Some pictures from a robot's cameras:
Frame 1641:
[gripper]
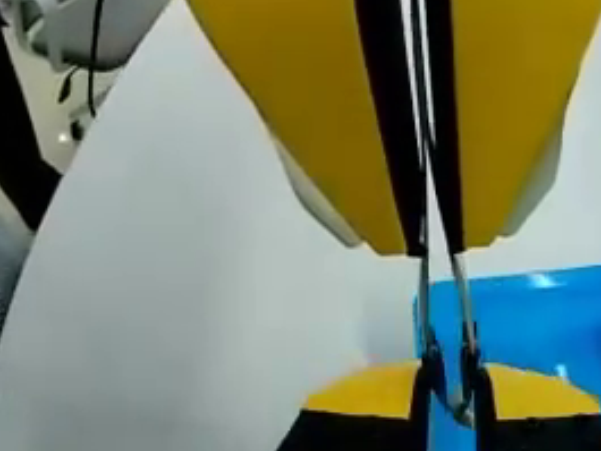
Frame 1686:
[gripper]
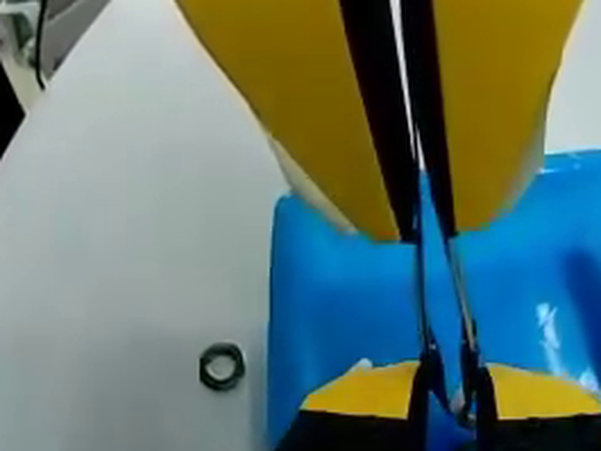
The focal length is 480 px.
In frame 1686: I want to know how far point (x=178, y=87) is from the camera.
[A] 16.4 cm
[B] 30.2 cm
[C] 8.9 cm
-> B
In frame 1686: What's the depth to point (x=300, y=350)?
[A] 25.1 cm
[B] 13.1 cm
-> B
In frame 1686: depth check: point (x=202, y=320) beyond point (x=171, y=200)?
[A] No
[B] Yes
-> A
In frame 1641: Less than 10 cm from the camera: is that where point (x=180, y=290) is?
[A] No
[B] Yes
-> A
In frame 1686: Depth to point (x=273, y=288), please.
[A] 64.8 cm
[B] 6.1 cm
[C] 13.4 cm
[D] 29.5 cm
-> C
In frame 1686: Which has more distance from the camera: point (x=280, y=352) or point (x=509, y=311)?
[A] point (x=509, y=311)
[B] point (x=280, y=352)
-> A
